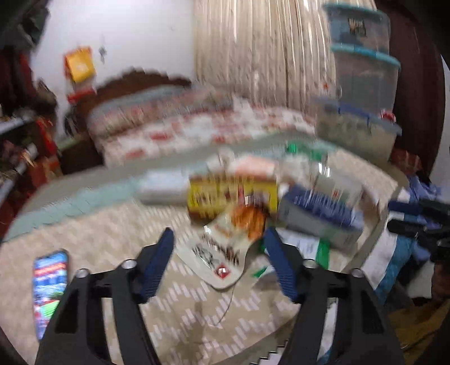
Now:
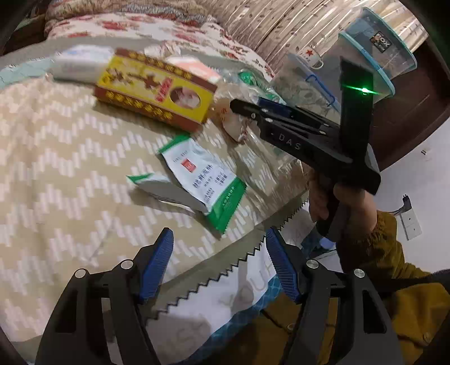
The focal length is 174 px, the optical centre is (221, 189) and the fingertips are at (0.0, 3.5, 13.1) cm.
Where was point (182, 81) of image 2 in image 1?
[250, 186]
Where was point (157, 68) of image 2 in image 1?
[227, 182]
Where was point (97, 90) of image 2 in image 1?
[190, 213]
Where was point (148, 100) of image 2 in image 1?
[233, 208]
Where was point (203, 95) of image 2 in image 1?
[269, 189]
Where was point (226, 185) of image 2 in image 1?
[315, 250]
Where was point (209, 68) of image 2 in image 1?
[262, 157]
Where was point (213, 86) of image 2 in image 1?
[272, 178]
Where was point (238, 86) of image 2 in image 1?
[290, 162]
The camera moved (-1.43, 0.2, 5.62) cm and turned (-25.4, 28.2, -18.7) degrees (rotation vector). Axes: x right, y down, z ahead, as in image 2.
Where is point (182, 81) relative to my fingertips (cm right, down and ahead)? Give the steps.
In image 1: (250, 186)
Lens distortion: too large to triangulate
Depth by eye: about 15.3 cm
Right of the camera: about -4.1 cm
Down from the camera: about -11.3 cm
Offset = (right, down, depth) - fingertips = (-4.1, -11.3, 15.3) - (0.0, 3.5, 13.1) = (-4.1, -14.8, 2.2) cm
Between the fingers? no
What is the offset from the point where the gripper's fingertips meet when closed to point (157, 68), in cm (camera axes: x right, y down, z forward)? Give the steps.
In image 1: (227, 182)
Lens distortion: too large to triangulate
Depth by eye: about 13.5 cm
Right of the camera: about -6.4 cm
Down from the camera: about -12.3 cm
Offset = (right, down, depth) - fingertips = (-6.4, -12.3, 13.5) - (0.0, 3.5, 13.1) = (-6.4, -15.8, 0.4) cm
Between the fingers? no
